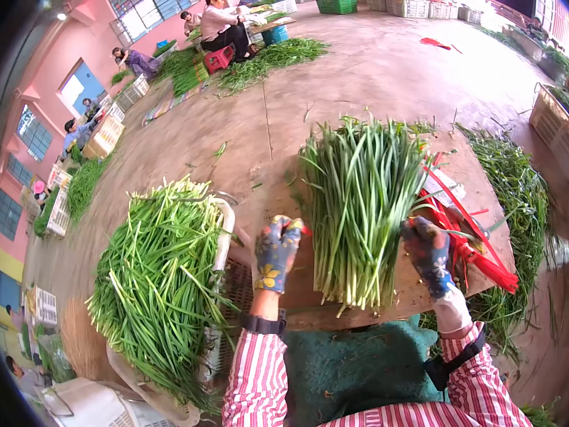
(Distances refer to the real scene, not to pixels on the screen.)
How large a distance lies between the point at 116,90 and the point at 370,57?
3.27 metres

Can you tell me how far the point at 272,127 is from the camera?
118.6 centimetres

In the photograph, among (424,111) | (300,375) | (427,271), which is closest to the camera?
(427,271)

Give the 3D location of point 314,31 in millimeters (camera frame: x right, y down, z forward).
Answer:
(290, -2114, 1865)

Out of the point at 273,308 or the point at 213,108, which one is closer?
the point at 273,308

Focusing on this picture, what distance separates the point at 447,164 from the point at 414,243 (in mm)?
300

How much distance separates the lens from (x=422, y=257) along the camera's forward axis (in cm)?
27.0

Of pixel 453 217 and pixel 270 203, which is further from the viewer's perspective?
pixel 270 203

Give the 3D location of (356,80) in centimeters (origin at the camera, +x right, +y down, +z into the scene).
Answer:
(46.4, -89.5, 120.9)

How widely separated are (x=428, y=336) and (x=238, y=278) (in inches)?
19.86

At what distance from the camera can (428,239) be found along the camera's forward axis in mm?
270

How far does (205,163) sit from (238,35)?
145.6 cm

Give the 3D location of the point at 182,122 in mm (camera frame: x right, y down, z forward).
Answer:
(-834, -723, 1525)

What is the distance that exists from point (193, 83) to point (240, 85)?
0.59m

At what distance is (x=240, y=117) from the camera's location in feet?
4.26

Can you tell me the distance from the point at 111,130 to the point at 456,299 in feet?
9.45

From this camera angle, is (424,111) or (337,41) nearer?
(424,111)

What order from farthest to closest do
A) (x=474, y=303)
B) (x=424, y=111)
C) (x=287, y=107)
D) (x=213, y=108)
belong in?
(x=213, y=108) → (x=287, y=107) → (x=424, y=111) → (x=474, y=303)

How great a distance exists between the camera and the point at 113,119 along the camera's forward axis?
5.772ft

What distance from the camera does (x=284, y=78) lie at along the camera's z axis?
1.41m

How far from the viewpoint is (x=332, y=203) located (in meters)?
0.40

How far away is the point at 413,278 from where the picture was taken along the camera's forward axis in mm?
359

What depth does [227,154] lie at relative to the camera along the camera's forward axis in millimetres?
1166
